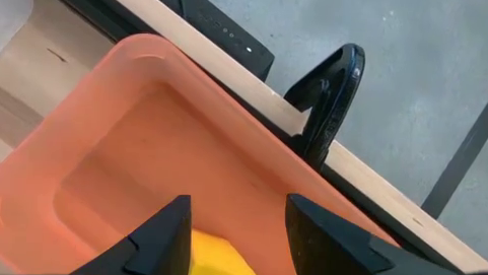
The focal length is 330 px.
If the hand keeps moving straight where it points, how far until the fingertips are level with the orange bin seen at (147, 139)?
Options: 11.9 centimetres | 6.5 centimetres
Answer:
11.9 centimetres
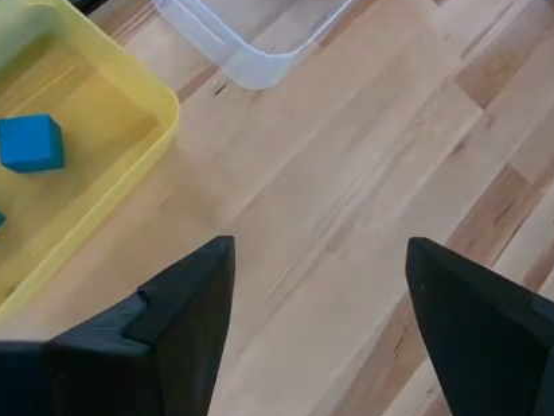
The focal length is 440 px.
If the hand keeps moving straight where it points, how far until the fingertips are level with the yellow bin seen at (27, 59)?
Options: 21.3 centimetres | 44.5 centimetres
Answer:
21.3 centimetres
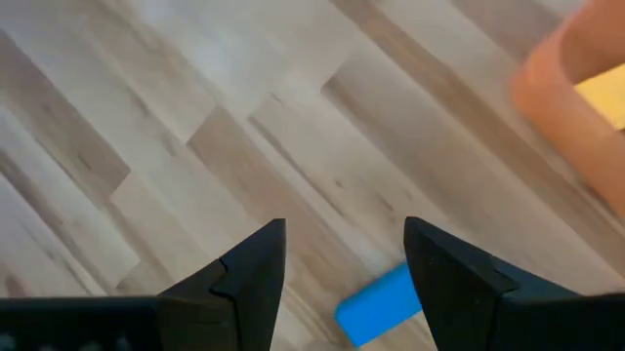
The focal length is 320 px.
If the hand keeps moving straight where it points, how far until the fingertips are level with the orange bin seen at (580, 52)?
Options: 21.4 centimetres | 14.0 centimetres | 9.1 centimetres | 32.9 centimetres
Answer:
9.1 centimetres
